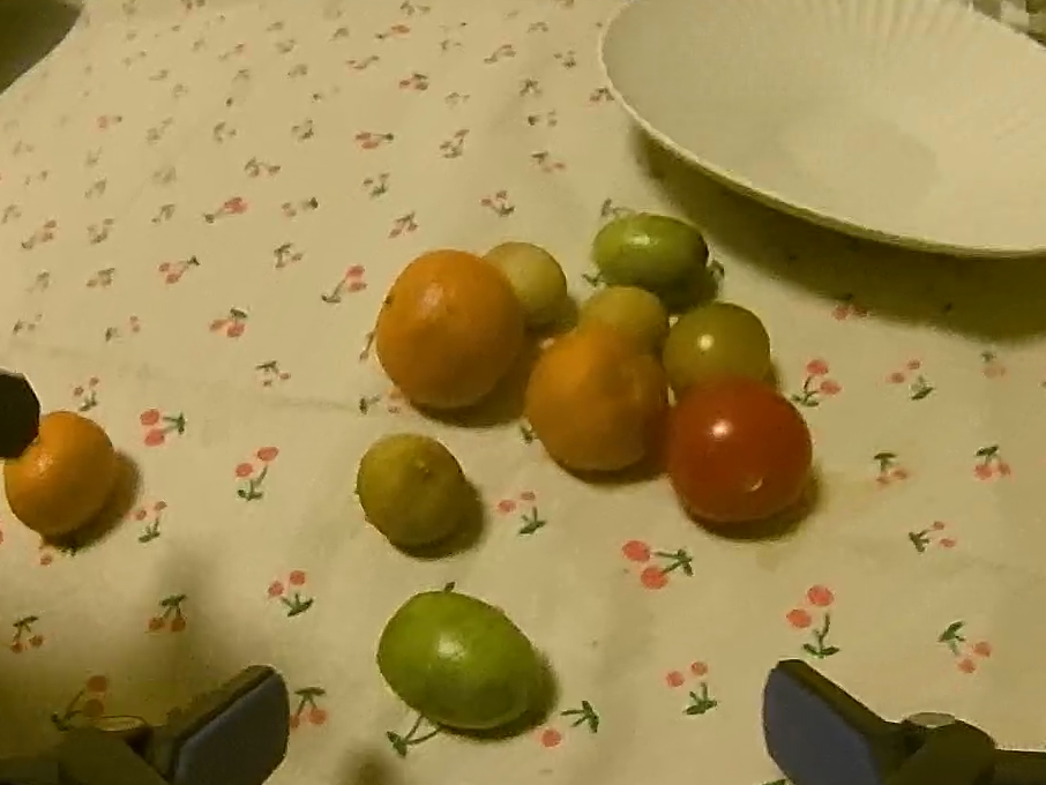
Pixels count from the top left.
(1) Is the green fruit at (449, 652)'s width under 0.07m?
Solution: Yes
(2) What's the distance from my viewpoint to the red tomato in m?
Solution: Approx. 0.199m
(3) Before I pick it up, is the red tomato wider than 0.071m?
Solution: No
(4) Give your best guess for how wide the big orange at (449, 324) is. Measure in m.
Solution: Approx. 0.041m
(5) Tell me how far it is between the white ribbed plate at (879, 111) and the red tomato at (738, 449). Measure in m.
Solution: Approx. 0.221m
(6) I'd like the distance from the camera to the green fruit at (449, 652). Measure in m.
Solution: Approx. 0.176m
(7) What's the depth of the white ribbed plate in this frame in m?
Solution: Approx. 0.327m
